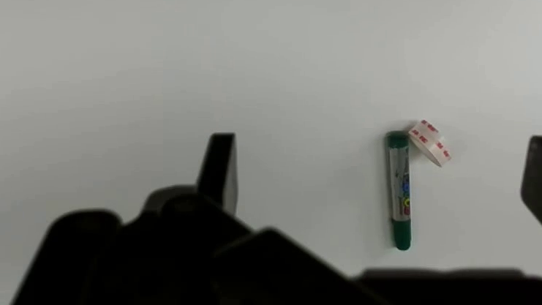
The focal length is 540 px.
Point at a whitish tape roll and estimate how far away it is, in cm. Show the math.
Pixel: (424, 134)
Opposite edges: (415, 125), (449, 160)
Apparent size = √((449 − 415)² + (160 − 125)²) = 49 px
True size ≈ 4.3 cm
Distance = focal length × true size / apparent size = 540 × 4.3 / 49 = 47.4 cm
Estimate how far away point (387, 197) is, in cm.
52.7
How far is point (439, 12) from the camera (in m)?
0.50
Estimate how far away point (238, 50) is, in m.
0.47
